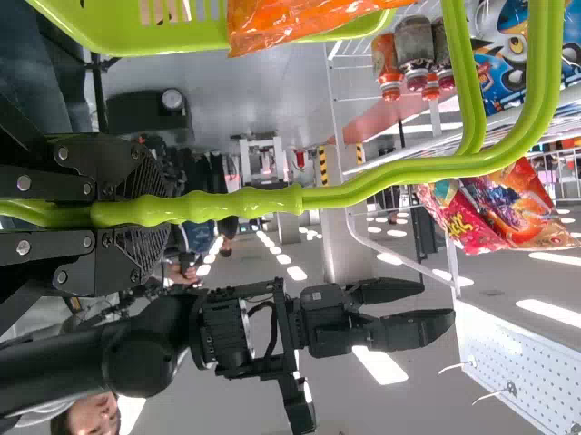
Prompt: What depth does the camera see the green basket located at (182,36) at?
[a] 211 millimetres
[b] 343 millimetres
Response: [b]

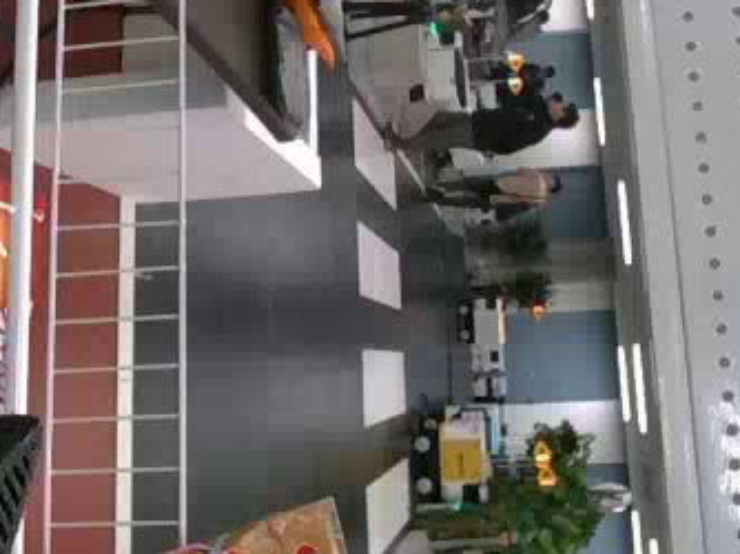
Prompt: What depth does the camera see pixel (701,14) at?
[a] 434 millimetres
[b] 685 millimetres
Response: [a]

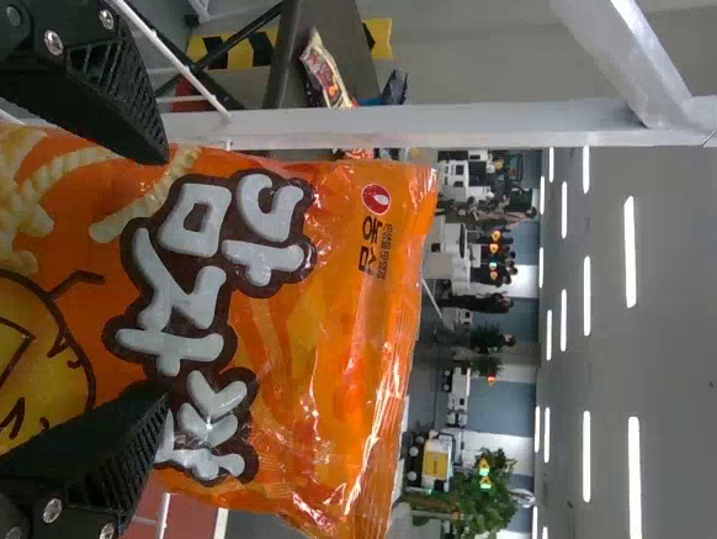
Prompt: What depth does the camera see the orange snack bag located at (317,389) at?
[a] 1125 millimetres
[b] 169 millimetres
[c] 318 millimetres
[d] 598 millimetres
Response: [b]

